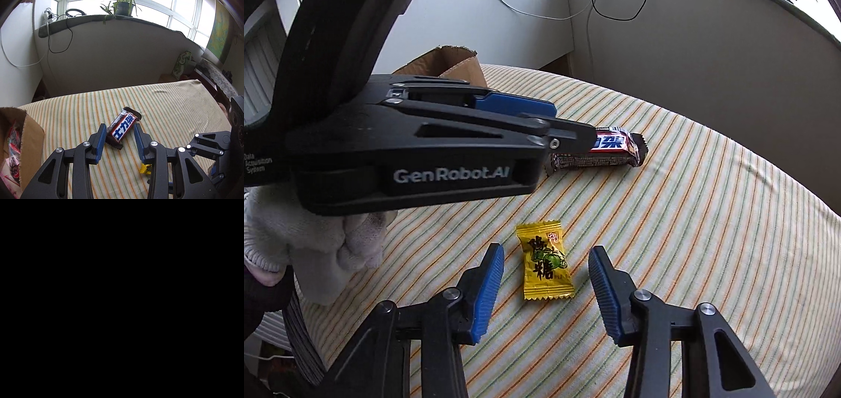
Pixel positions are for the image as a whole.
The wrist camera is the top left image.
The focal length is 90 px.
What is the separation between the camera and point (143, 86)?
245 millimetres

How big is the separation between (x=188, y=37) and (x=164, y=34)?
63.08 inches

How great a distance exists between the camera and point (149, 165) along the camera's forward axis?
4.45 inches

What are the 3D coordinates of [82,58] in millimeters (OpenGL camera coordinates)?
(-217, 252, -472)

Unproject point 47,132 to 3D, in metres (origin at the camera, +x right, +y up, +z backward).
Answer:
(-0.138, -0.059, -0.132)

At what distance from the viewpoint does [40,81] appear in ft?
1.457

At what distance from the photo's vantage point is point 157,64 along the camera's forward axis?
2.239 feet

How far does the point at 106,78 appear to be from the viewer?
0.636 m

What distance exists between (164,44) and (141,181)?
0.766 meters

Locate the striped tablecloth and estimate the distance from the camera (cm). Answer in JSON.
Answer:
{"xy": [168, 107], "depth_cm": 20.7}

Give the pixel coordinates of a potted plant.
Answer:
(122,6)

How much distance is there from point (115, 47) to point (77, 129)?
1.649 feet

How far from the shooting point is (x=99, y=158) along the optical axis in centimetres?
7.0

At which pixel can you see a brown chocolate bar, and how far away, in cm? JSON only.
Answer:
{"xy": [123, 128], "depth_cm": 14.2}

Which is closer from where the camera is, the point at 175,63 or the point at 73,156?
the point at 73,156

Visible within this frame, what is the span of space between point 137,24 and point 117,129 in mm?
571

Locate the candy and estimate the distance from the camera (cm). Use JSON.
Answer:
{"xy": [145, 169], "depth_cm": 10.9}

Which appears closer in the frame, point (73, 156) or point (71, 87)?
point (73, 156)

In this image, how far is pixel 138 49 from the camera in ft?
1.752

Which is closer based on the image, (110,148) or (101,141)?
(101,141)

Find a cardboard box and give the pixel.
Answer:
(31, 137)

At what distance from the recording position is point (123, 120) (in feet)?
0.497
